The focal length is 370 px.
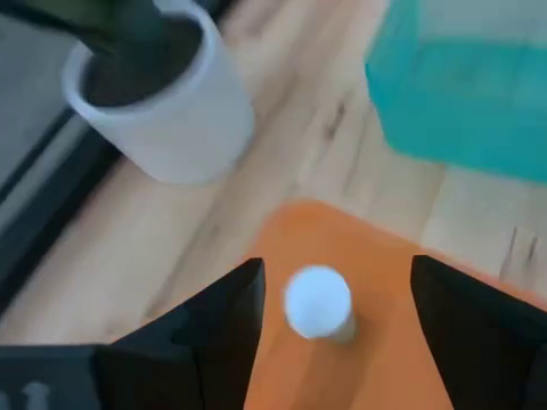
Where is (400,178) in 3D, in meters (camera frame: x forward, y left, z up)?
(0.222, -0.079, 0.017)

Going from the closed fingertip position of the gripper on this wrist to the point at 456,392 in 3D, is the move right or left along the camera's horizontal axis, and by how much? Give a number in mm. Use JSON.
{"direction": "right", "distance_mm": 22}

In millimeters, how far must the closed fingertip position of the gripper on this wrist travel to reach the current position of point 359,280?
100

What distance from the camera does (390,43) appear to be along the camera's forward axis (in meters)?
0.21

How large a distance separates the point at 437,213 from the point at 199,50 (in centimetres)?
16.7

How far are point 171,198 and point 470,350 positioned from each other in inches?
8.89

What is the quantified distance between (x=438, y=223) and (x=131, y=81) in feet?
0.63

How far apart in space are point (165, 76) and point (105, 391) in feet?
0.67

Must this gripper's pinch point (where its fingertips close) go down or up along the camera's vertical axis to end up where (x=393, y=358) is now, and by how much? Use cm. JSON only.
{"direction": "down", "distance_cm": 5.7}

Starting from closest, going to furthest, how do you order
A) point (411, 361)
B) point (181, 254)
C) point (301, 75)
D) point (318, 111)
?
point (411, 361) < point (181, 254) < point (318, 111) < point (301, 75)

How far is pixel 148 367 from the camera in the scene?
0.05m

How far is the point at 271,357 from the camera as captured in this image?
0.643 feet

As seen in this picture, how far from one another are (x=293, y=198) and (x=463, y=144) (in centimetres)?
10.4

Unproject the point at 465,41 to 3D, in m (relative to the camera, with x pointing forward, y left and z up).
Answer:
(0.255, -0.138, 0.118)

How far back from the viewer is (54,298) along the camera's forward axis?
0.26 meters

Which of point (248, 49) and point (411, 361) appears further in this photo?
point (248, 49)

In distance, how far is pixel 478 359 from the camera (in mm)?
68

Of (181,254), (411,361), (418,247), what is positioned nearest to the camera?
(411,361)

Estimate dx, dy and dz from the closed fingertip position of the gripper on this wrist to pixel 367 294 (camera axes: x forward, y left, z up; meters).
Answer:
(0.088, -0.033, -0.028)

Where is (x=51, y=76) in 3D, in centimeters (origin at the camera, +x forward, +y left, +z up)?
(181.3, 103.8, 60.3)

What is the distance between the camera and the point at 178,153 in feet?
0.77

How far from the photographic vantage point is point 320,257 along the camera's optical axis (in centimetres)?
21.3

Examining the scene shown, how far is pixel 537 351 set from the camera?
0.172 ft

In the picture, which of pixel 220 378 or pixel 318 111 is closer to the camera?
pixel 220 378

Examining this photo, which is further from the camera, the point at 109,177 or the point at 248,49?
the point at 248,49

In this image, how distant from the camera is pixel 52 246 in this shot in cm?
27.4

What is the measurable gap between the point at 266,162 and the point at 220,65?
0.07 metres
